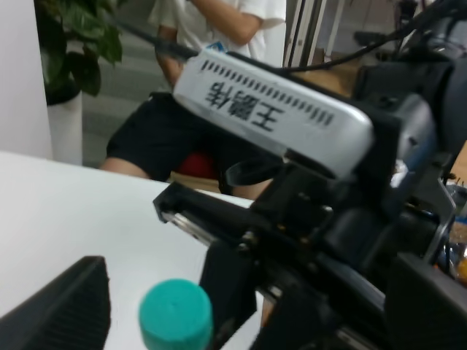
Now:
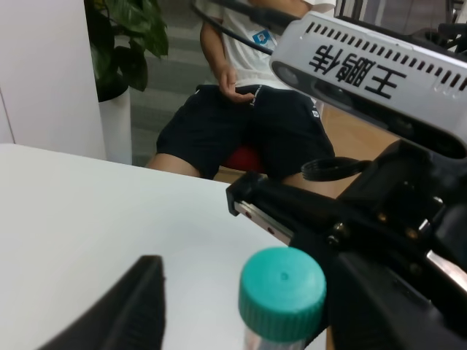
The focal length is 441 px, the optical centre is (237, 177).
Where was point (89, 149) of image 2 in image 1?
[37, 152]
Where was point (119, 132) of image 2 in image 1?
[69, 137]
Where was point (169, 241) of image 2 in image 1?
[115, 241]
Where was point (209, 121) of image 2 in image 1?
[161, 127]
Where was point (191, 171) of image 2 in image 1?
[142, 175]
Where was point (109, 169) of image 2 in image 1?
[56, 171]
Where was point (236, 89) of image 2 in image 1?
hidden
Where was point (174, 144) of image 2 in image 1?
[126, 149]
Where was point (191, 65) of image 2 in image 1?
[146, 72]
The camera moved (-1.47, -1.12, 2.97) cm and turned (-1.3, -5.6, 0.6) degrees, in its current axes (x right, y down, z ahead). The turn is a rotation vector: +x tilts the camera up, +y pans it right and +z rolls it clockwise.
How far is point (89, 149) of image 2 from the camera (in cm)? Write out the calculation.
In image 1: (37, 152)
Lens distortion: small
Corrected for the turn = (37, 152) rotated by (1.3, 5.6, -0.6) degrees = (86, 145)
Parallax in y = 145 − 149 = -4 px, too small to triangulate
Depth by eye ≈ 102.3 cm
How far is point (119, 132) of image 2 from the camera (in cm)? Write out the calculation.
In image 1: (69, 137)
Lens distortion: small
Corrected for the turn = (69, 137) rotated by (1.3, 5.6, -0.6) degrees = (116, 130)
Parallax in x = 116 − 119 = -3 px, too small to triangulate
Depth by eye ≈ 141.1 cm
